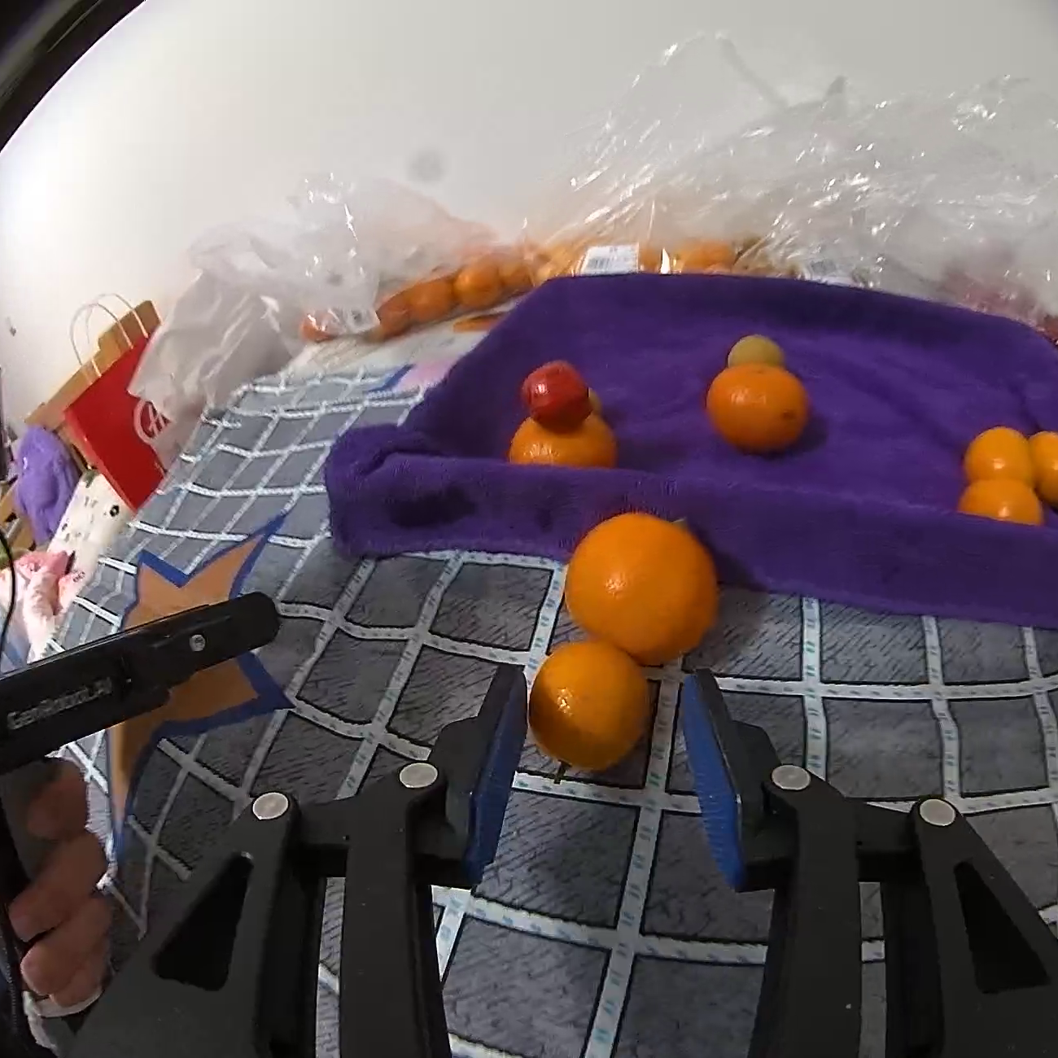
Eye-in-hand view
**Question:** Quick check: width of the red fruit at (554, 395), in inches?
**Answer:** The red fruit at (554, 395) has a width of 0.8 in.

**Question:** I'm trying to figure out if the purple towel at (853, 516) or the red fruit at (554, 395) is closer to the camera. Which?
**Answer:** Between the purple towel at (853, 516) and the red fruit at (554, 395), the one that comes first in depth is the purple towel.

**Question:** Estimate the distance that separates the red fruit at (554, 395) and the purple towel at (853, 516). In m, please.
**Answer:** Straight-line distance, the red fruit at (554, 395) to the purple towel at (853, 516): 0.101 m.

